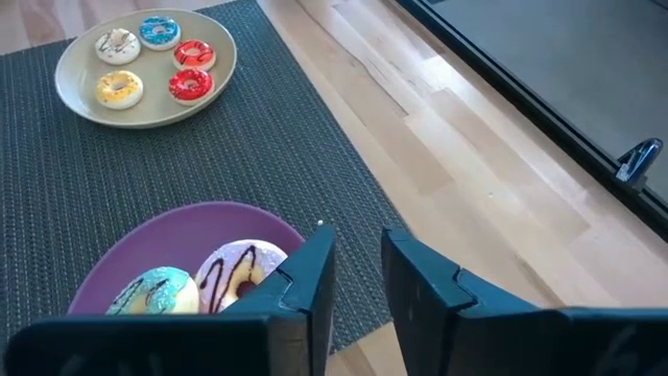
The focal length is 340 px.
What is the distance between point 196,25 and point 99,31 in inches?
4.59

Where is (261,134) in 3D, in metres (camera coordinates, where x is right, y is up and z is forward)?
(-0.079, 0.060, 0.378)

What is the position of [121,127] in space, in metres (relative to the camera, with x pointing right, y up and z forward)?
(-0.221, 0.063, 0.353)

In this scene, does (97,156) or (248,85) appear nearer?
(97,156)

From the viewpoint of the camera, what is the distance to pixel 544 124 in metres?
0.40

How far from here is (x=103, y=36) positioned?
0.41 meters

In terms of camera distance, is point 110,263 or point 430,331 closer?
point 430,331

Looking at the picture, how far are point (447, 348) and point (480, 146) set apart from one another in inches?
14.30

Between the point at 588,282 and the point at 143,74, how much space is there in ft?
1.72

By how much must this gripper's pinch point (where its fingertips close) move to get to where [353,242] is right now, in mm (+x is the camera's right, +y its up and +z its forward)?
(9, -32, 210)

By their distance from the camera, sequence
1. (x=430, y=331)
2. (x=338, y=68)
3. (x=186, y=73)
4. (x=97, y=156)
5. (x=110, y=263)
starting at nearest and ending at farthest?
(x=430, y=331)
(x=110, y=263)
(x=97, y=156)
(x=186, y=73)
(x=338, y=68)

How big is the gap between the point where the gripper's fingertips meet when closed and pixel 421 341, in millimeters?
38

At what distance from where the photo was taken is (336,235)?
0.32 m

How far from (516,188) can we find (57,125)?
50.2 cm

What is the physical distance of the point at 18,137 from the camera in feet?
1.18

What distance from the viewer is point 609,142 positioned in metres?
0.44

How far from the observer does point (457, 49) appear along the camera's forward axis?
463mm

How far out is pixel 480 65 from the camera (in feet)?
1.45

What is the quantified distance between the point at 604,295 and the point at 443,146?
0.20m

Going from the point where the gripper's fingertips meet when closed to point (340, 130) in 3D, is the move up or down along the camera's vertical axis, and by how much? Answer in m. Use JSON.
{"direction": "up", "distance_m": 0.085}

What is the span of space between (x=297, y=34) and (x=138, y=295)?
0.38 metres

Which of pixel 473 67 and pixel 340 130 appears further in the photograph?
pixel 473 67

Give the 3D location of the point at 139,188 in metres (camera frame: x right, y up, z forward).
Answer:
(-0.192, 0.000, 0.336)

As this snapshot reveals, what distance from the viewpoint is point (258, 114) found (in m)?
0.39

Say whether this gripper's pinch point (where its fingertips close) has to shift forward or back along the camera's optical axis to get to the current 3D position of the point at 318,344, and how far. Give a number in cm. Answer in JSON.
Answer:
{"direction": "back", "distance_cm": 4.1}

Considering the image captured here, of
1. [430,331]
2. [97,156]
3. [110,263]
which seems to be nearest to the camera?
[430,331]

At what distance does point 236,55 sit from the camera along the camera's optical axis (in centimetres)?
44.1
